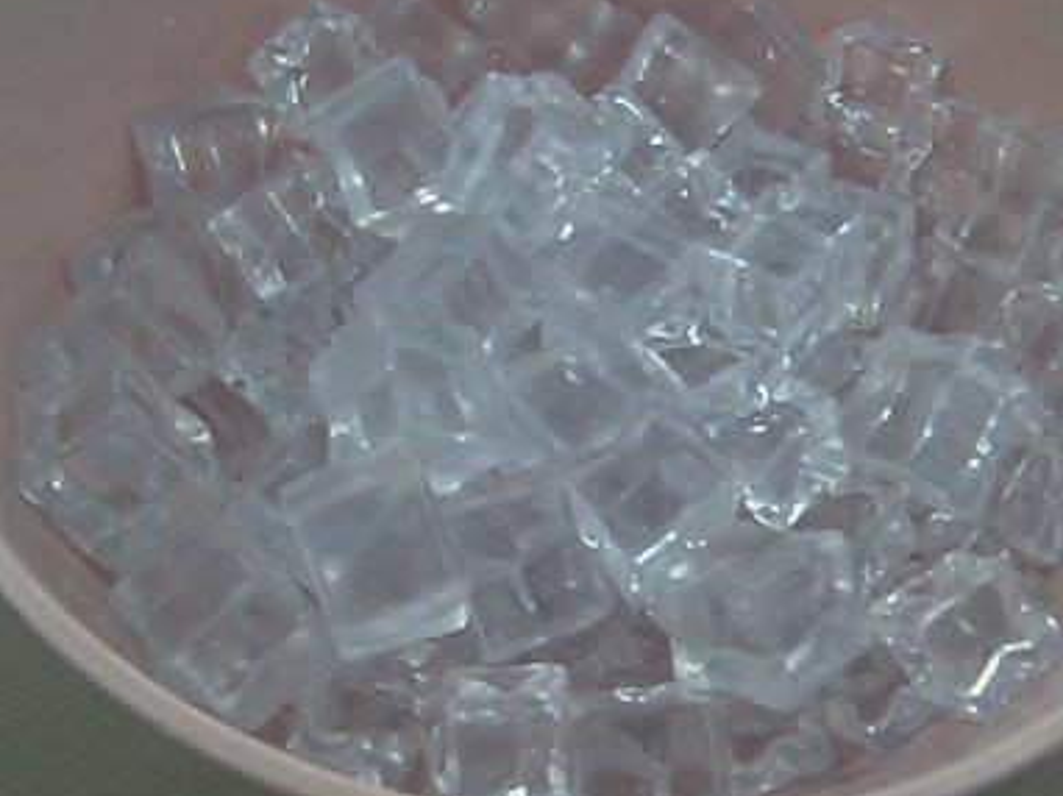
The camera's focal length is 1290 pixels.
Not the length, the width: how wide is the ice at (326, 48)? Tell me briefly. 2.3 centimetres, roughly.
